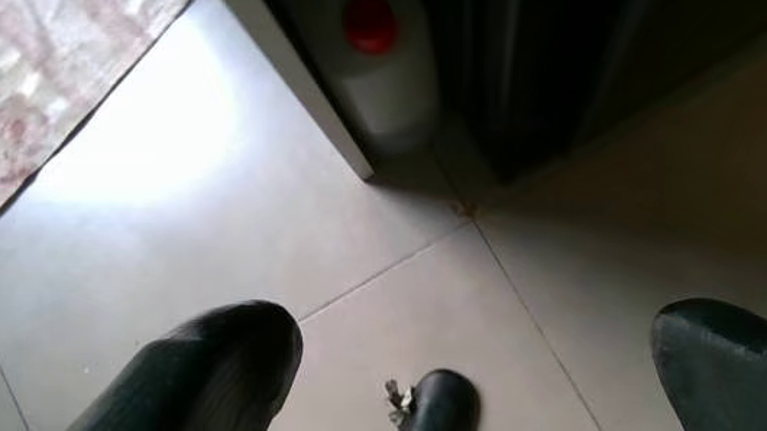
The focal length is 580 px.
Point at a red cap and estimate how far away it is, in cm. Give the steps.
Pixel: (371, 29)
Edges: (343, 23), (397, 23)
Size in pixels = 397 − 343 = 54 px
Real size ≈ 4.4 cm
Depth = focal length × real size ÷ size in pixels = 580 × 4.4 ÷ 54 = 47.3 cm
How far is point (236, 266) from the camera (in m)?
0.704
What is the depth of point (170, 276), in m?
0.712
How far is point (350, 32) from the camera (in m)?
0.454
